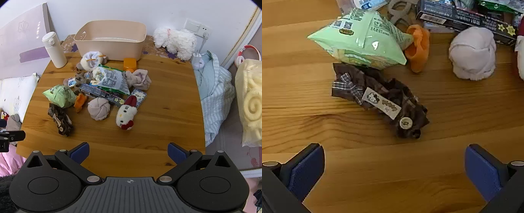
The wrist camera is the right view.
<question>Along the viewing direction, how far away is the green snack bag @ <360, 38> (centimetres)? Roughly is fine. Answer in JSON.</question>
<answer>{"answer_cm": 33}</answer>
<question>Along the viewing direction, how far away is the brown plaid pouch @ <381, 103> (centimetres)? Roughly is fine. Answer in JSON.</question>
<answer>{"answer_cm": 35}</answer>
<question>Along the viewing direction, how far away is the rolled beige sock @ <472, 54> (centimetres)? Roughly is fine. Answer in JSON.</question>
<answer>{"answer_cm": 36}</answer>
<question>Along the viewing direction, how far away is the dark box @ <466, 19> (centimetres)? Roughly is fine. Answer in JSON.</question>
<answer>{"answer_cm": 38}</answer>
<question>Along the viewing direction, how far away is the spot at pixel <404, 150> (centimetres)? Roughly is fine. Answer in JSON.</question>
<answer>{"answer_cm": 37}</answer>
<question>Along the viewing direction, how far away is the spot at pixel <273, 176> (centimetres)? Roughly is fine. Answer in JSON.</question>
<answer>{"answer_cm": 9}</answer>
